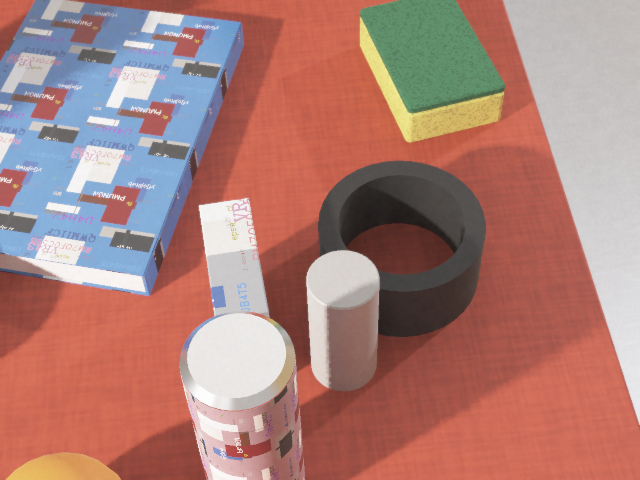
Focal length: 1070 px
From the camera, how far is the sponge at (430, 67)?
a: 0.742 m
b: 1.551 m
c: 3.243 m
a
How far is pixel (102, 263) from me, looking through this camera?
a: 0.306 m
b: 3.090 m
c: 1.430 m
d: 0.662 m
d
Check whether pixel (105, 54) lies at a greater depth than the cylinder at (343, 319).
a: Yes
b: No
a
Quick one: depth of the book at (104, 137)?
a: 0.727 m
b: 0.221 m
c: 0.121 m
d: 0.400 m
a
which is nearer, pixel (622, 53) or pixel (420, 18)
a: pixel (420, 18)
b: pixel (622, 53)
a
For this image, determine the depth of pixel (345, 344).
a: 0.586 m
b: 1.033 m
a
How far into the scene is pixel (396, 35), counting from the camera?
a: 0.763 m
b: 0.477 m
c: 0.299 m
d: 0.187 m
a
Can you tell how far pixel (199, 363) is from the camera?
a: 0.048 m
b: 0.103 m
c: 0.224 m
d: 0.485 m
d
